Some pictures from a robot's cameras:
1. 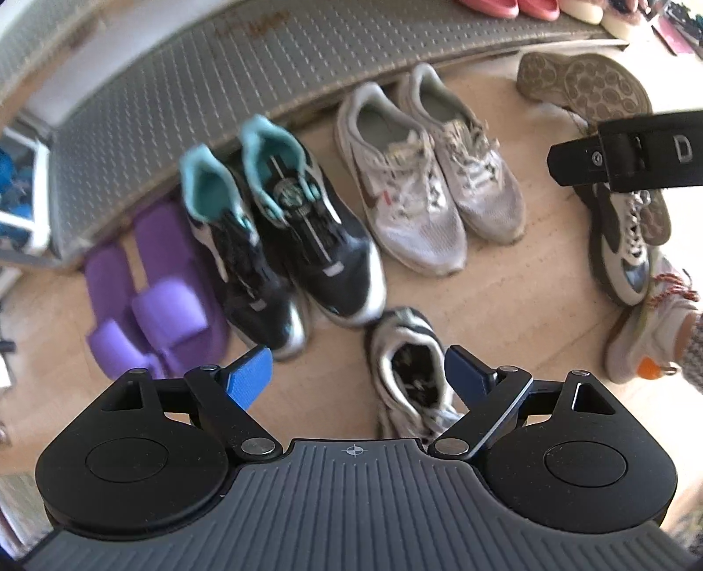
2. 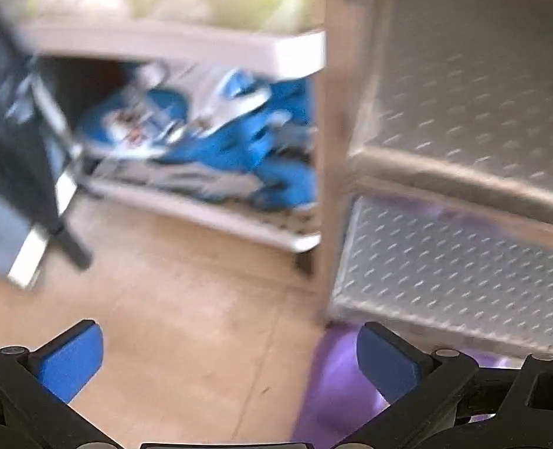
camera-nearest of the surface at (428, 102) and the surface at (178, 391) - the surface at (428, 102)
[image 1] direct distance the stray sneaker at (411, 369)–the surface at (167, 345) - 28.0 centimeters
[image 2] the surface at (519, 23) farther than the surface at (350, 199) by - 5.7 centimeters
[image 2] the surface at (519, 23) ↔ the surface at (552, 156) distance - 16.4 centimeters
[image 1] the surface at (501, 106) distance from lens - 41.2 centimeters
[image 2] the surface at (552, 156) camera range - 25.4 centimeters
